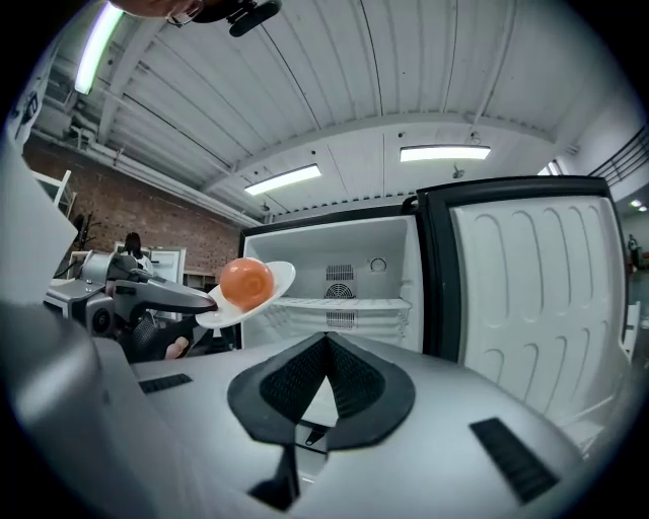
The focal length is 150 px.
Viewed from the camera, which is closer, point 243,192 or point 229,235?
point 243,192

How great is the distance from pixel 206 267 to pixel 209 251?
0.31m

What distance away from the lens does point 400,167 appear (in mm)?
2153

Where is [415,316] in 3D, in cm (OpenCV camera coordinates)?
(15.1, 9.9, 22.8)

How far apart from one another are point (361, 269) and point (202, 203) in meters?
3.12

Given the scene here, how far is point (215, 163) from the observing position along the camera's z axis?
169.6 cm

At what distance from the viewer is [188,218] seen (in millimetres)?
2157

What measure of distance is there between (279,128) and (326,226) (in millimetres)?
1999

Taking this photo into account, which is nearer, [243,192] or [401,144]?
[401,144]

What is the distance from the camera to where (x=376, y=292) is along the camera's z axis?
1.422ft

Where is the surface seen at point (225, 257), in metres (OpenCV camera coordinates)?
(-2.154, -0.005, 2.936)

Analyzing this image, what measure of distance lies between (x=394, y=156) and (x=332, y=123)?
1074 millimetres

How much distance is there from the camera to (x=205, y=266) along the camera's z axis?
2468 millimetres

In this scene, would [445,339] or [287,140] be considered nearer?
[445,339]

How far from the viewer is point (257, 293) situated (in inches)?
5.00

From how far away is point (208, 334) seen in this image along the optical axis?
59.11 inches

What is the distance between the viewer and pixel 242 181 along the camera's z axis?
7.853 feet
